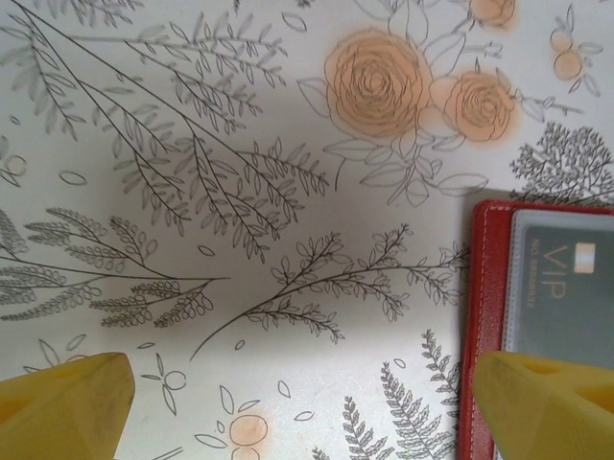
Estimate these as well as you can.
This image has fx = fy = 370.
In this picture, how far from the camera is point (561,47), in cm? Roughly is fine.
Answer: Somewhere near 15 cm.
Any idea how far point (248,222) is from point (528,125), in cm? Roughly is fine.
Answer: Roughly 11 cm in a straight line.
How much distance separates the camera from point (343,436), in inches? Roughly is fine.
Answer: Depth: 5 in.
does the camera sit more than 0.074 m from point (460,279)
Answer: yes
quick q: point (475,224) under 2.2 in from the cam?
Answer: no
